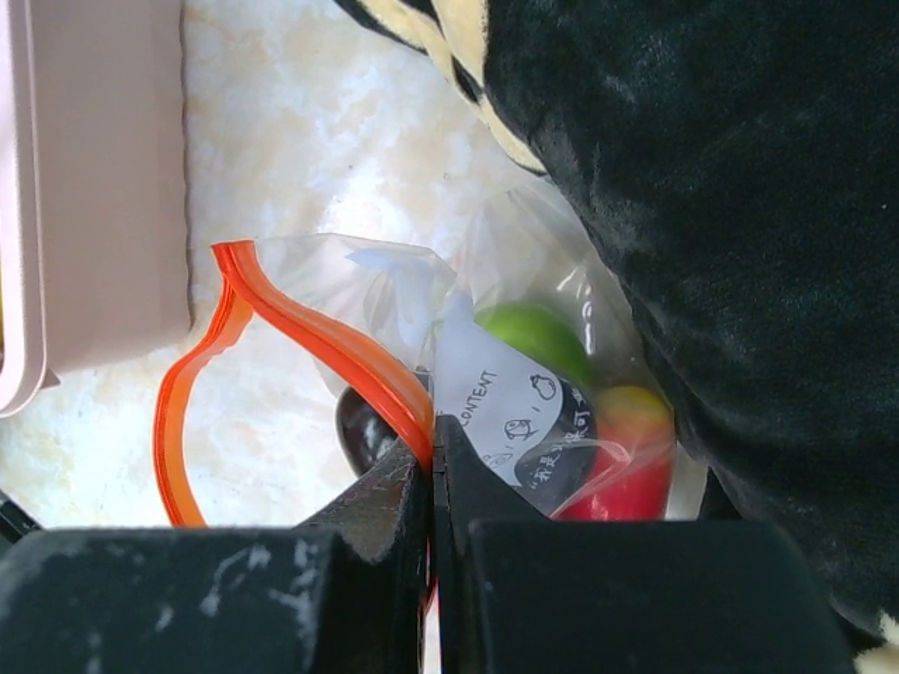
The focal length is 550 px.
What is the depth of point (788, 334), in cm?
16.1
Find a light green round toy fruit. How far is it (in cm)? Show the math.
Location: (526, 326)
Edges: (493, 306), (592, 366)
Size in pixels = √((592 − 493)² + (366 − 306)²) = 116 px
Actual size ≈ 6.2 cm
Distance = focal length × actual size / size in pixels = 550 × 6.2 / 116 = 29.4 cm
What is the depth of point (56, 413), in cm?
41.7
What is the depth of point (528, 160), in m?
0.276
